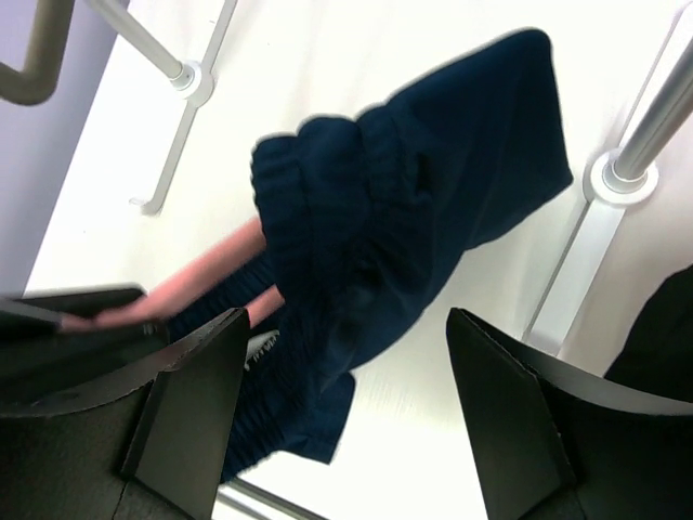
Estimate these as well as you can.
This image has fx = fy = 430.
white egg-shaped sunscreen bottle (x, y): Can't see any white egg-shaped sunscreen bottle
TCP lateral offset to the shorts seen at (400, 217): Right by 1.8 centimetres
